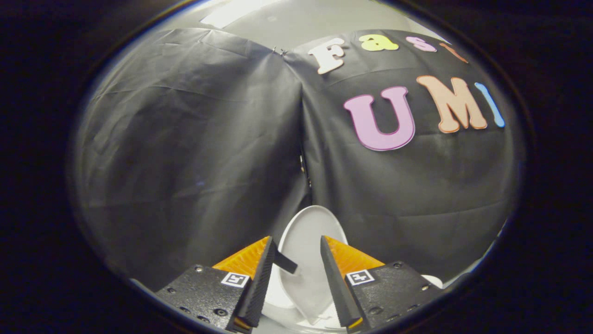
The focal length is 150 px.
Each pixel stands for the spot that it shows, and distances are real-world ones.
Question: What distance is there between the point at (x=209, y=106) and the point at (x=244, y=64)?
Answer: about 39.9 centimeters

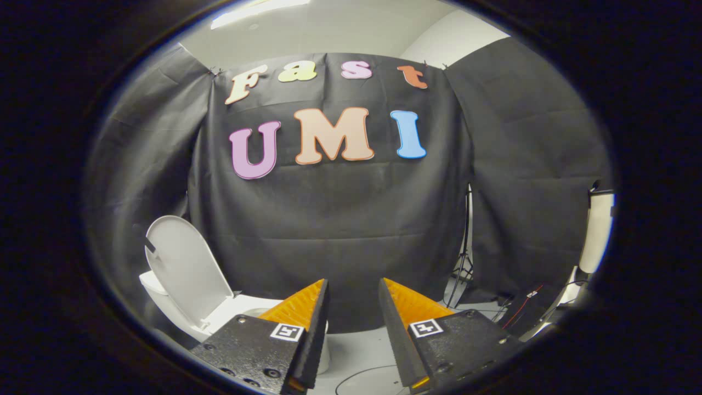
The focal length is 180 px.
Question: What distance is there between the point at (x=388, y=204) and the point at (x=353, y=330)?
Answer: about 82.0 centimeters

